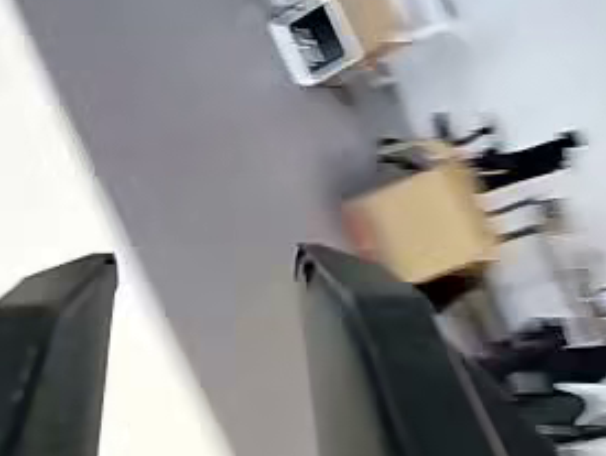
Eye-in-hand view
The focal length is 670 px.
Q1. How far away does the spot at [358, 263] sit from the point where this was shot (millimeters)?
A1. 90 millimeters

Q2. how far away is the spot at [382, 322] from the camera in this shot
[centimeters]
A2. 7.4 centimeters

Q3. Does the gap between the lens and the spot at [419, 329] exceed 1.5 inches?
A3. Yes

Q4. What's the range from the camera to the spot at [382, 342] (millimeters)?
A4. 72 millimeters

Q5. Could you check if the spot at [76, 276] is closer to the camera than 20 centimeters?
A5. Yes

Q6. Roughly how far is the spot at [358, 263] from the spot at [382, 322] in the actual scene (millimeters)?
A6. 17 millimeters

